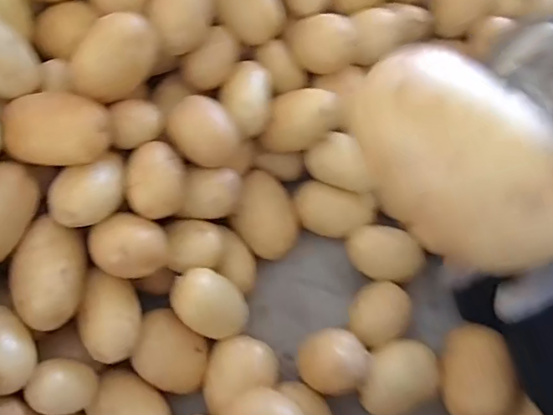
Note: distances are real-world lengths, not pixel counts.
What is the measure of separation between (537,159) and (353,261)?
45.9 cm

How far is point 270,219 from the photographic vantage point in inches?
26.81

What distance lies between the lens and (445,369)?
620mm

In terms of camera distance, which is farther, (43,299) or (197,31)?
(197,31)

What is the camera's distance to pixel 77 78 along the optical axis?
1.759ft

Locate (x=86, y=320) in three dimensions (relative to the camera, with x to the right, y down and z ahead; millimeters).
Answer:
(-202, 116, 577)

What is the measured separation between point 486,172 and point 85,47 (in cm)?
42.1

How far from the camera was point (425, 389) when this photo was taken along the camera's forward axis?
595 millimetres

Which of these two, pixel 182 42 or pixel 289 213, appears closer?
pixel 182 42

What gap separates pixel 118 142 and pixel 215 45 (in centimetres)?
17.1

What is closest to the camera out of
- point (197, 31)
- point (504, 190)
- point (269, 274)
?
point (504, 190)

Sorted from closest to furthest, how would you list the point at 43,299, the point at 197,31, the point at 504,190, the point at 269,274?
the point at 504,190 < the point at 43,299 < the point at 197,31 < the point at 269,274

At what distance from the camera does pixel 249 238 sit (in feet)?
2.22

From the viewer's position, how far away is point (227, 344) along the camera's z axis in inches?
24.67

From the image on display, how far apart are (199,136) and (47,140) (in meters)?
0.16

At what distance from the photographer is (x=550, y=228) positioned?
26.0cm

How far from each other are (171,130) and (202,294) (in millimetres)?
181

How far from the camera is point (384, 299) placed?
25.22 inches

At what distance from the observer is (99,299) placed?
57.8 cm

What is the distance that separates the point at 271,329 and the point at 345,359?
0.420 feet

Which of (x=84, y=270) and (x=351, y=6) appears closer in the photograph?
(x=84, y=270)

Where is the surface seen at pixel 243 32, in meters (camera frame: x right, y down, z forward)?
(-0.042, -0.221, 0.657)

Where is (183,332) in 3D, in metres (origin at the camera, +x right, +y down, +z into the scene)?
(-0.106, 0.138, 0.620)
